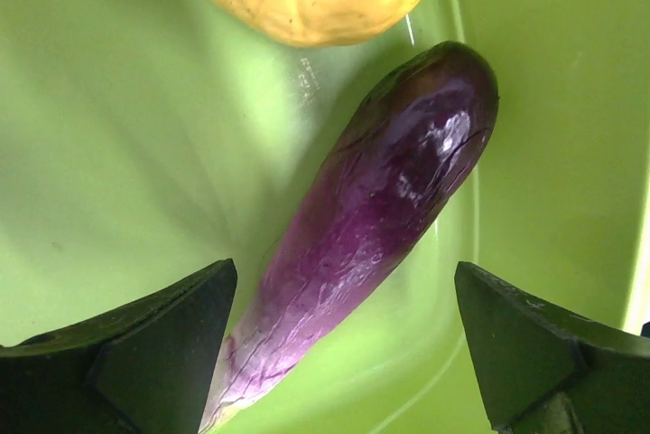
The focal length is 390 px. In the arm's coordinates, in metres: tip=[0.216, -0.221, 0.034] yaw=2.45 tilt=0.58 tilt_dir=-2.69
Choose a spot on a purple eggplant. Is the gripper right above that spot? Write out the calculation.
Purple eggplant: at (388, 226)
Spot straight below the gripper: (343, 270)
Offset right in the image ~ 0.009 m
Offset up in the image ~ 0.025 m
Image right, in the arm's axes = (cos(yaw), sin(yaw)) = (cos(2.45), sin(2.45)) = (-0.770, 0.638)
Image up, in the arm's axes = (-sin(yaw), cos(yaw)) = (-0.638, -0.770)
Move = offset right * image right + offset up * image up = 0.009 * (-0.770, 0.638) + 0.025 * (-0.638, -0.770) = (-0.023, -0.014) m
Goal = tip + move = (0.216, -0.221) + (-0.023, -0.014) = (0.193, -0.235) m
Distance to move = sqrt((-0.023)**2 + (-0.014)**2) = 0.027 m
Lined up (within 0.02 m)? 0.027 >= 0.02, so no
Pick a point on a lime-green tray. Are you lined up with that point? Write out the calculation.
Lime-green tray: at (552, 136)
Spot straight below the gripper: (343, 270)
Offset right in the image ~ 0.058 m
Offset up in the image ~ 0.053 m
Image right, in the arm's axes = (cos(yaw), sin(yaw)) = (cos(2.45), sin(2.45)) = (-0.770, 0.638)
Image up, in the arm's axes = (-sin(yaw), cos(yaw)) = (-0.638, -0.770)
Move = offset right * image right + offset up * image up = 0.058 * (-0.770, 0.638) + 0.053 * (-0.638, -0.770) = (-0.078, -0.004) m
Goal = tip + move = (0.216, -0.221) + (-0.078, -0.004) = (0.138, -0.225) m
Distance to move = sqrt((-0.078)**2 + (-0.004)**2) = 0.078 m
Lined up (within 0.02 m)? 0.078 >= 0.02, so no
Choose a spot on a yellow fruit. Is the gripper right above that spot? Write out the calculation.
Yellow fruit: at (318, 18)
Spot straight below the gripper: (343, 270)
Offset right in the image ~ -0.015 m
Offset up in the image ~ 0.082 m
Image right, in the arm's axes = (cos(yaw), sin(yaw)) = (cos(2.45), sin(2.45)) = (-0.770, 0.638)
Image up, in the arm's axes = (-sin(yaw), cos(yaw)) = (-0.638, -0.770)
Move = offset right * image right + offset up * image up = -0.015 * (-0.770, 0.638) + 0.082 * (-0.638, -0.770) = (-0.041, -0.073) m
Goal = tip + move = (0.216, -0.221) + (-0.041, -0.073) = (0.175, -0.294) m
Distance to move = sqrt((-0.041)**2 + (-0.073)**2) = 0.084 m
Lined up (within 0.02 m)? 0.084 >= 0.02, so no
